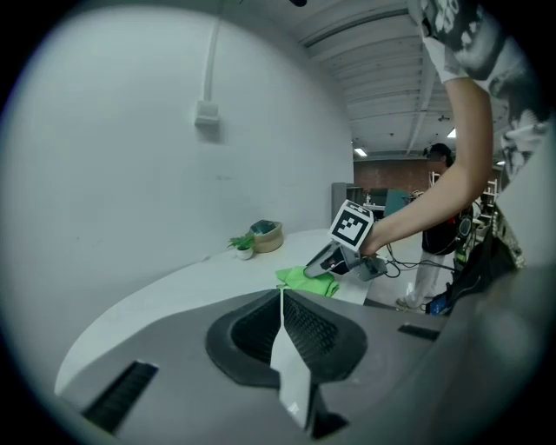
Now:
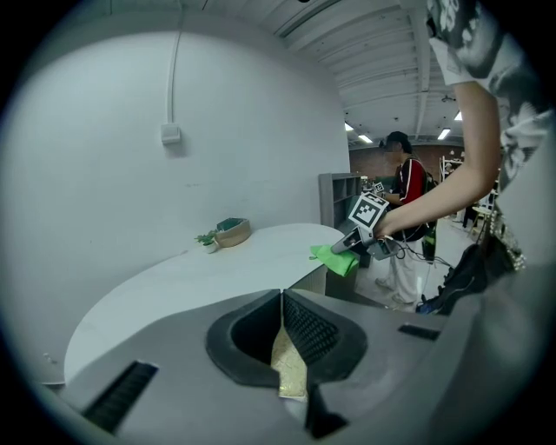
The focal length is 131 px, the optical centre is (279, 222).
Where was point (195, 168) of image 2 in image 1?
[228, 159]
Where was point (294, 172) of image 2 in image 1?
[314, 179]
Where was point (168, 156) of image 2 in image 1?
[202, 142]
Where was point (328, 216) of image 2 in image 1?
hidden
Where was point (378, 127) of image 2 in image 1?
[373, 141]
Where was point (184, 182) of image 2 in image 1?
[215, 173]
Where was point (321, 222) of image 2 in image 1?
hidden
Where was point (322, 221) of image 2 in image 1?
hidden
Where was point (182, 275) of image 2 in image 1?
[221, 290]
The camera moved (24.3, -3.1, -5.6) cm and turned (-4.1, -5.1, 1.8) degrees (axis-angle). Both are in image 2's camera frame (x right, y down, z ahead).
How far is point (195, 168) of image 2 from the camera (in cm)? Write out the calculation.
Same point in image 1: (228, 159)
Lens distortion: too large to triangulate
Depth by eye: about 57.2 cm
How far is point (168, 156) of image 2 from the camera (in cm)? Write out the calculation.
Same point in image 1: (202, 142)
Lens distortion: too large to triangulate
Depth by eye: about 47.7 cm
